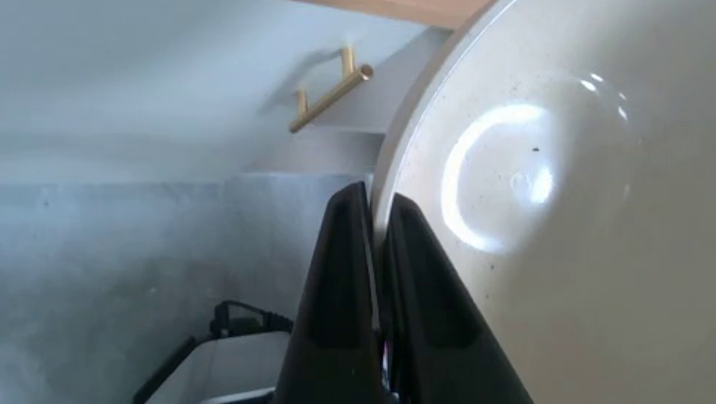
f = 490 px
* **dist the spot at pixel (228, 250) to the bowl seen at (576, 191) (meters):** 0.891
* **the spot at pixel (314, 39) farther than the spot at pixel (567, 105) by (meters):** 0.162
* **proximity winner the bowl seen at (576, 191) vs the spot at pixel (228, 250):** bowl seen at (576, 191)
